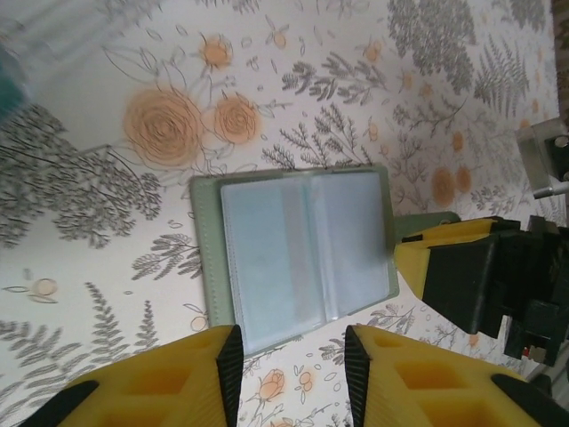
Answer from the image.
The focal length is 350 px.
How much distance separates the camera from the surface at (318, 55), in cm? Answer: 24.0 centimetres.
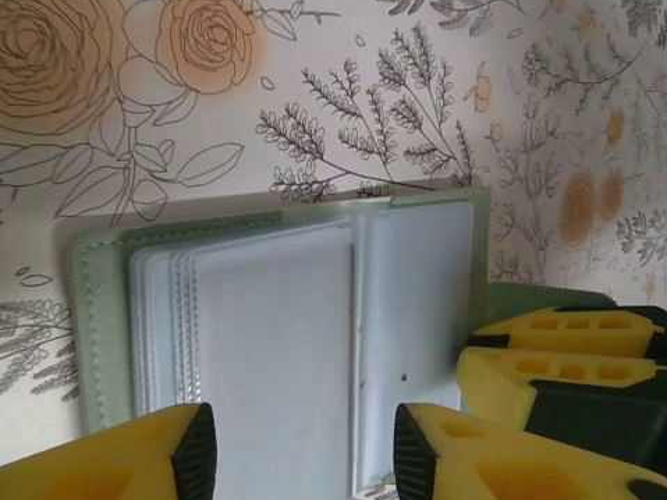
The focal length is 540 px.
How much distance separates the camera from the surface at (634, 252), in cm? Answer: 34.8 centimetres.
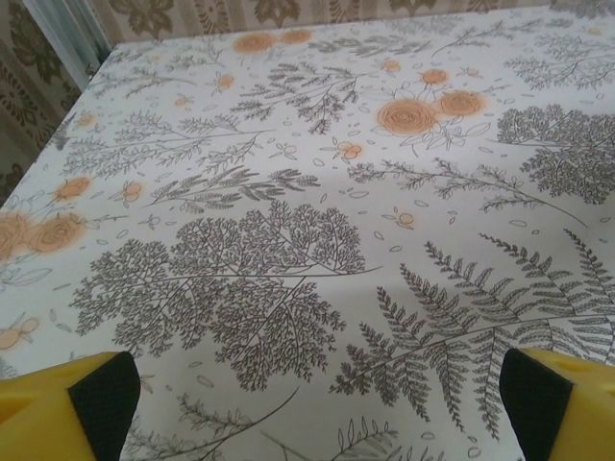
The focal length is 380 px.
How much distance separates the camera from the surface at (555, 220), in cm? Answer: 19.8 centimetres.
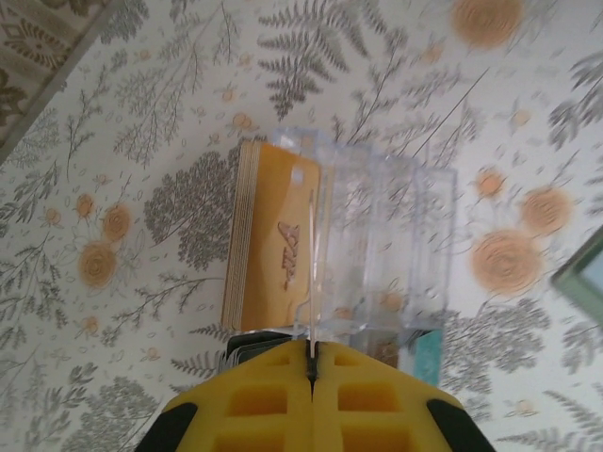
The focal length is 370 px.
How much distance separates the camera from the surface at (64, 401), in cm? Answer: 31.9 centimetres.
